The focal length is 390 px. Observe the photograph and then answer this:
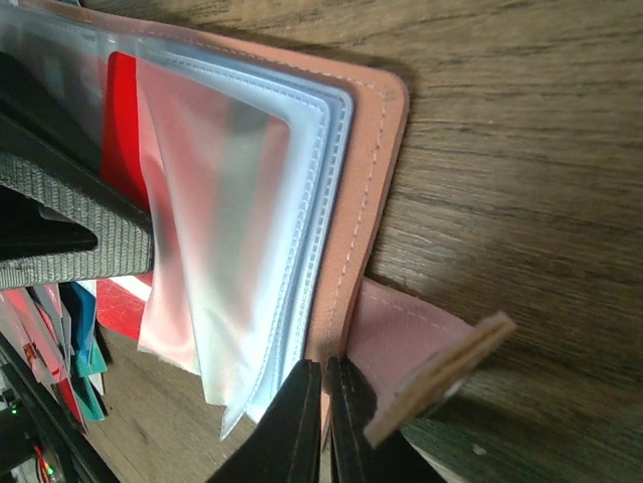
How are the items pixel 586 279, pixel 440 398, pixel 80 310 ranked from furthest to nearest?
1. pixel 80 310
2. pixel 440 398
3. pixel 586 279

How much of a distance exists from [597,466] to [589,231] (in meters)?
0.040

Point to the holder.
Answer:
(367, 151)

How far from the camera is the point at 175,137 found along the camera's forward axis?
3.74 inches

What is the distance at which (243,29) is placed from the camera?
0.288 feet

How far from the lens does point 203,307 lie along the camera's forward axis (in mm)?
105

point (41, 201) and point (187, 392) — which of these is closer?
point (187, 392)

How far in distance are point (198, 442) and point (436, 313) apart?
57mm

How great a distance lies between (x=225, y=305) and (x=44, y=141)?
63 millimetres

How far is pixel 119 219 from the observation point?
3.98 inches

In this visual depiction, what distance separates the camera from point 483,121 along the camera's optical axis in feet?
0.200

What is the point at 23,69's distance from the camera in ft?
0.383

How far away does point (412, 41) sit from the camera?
64 millimetres

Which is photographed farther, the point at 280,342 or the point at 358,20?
the point at 280,342

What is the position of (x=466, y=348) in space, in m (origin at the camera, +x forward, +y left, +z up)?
(0.072, -0.027, -0.020)

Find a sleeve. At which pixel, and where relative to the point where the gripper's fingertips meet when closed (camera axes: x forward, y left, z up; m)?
(241, 222), offset (-0.003, 0.020, 0.039)

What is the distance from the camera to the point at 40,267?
0.106 meters

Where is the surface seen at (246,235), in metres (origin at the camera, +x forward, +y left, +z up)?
(0.092, 0.017, 0.001)

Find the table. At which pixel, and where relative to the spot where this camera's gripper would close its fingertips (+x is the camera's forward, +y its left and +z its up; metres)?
(522,151), offset (-0.037, -0.029, 0.048)
